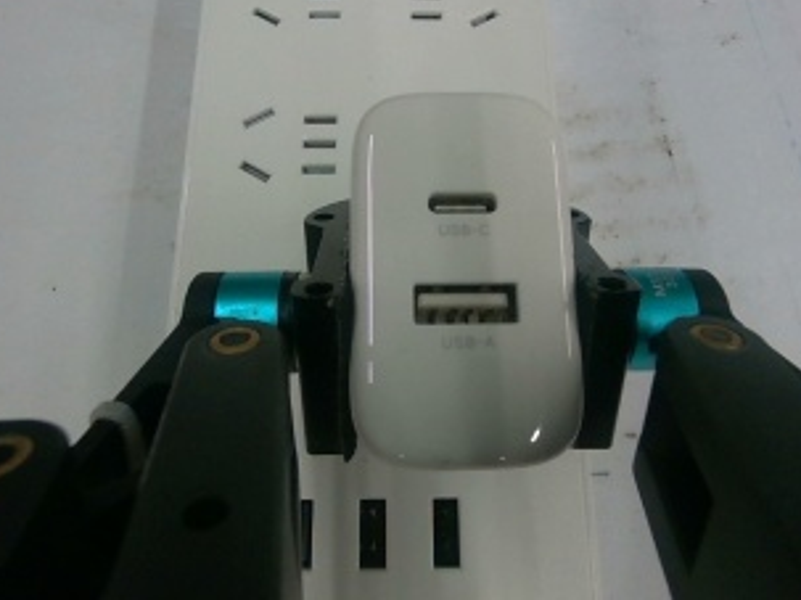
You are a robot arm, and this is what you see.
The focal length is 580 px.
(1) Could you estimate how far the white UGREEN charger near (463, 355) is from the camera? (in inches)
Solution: 3.4 inches.
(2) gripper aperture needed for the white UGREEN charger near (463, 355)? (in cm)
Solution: 3.4 centimetres.
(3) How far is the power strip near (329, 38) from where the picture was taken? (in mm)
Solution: 139 millimetres.
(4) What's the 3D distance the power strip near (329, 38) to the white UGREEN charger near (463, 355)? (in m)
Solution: 0.092 metres.
